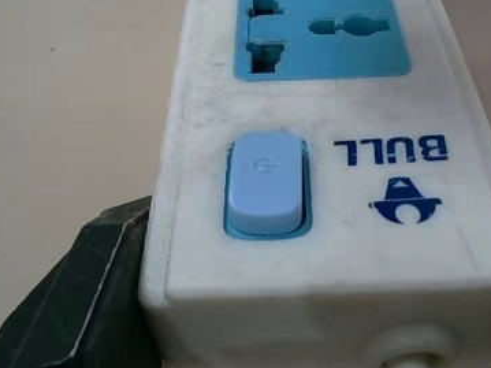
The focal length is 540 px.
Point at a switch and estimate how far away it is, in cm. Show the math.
Position in the image: (266, 186)
Endpoints: (226, 184), (307, 184)
Size in pixels = 307 - 226 = 81 px
Actual size ≈ 1.1 cm
Depth = focal length * actual size / size in pixels = 540 * 1.1 / 81 = 7.3 cm
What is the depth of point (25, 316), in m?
0.06
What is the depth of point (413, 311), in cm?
7.1
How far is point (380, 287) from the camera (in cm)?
6.9
